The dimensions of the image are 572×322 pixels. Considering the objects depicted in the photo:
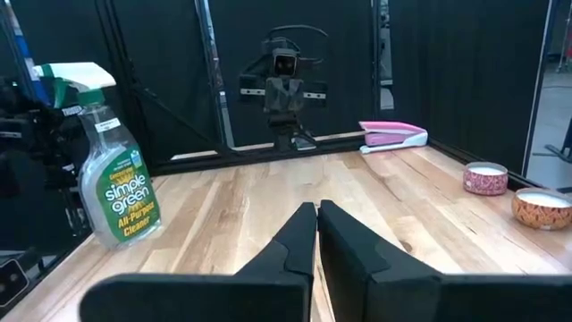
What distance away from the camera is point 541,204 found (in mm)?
365

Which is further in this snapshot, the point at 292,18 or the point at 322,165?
the point at 292,18

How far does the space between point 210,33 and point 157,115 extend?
0.45m

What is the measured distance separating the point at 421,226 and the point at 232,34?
0.94m

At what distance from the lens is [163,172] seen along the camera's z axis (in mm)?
766

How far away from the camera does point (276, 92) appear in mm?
538

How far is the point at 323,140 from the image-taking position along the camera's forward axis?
81.1 centimetres

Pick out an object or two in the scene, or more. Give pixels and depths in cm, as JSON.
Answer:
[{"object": "spray bottle", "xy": [113, 170], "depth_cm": 42.6}]

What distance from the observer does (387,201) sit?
0.49 m

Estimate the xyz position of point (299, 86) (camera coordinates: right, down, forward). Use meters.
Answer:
(0.026, -0.148, 0.562)

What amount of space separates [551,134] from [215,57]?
2.88m

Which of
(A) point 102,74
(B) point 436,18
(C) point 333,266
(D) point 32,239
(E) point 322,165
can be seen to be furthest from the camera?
(D) point 32,239

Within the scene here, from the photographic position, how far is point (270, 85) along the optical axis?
1.800ft

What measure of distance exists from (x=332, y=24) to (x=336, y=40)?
0.06 meters

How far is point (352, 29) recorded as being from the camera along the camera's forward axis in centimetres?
107.9

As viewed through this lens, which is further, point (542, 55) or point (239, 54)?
point (542, 55)

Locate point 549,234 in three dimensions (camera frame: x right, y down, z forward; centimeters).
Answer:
(33.1, 9.0, 36.2)

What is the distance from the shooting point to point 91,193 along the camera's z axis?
0.41 m
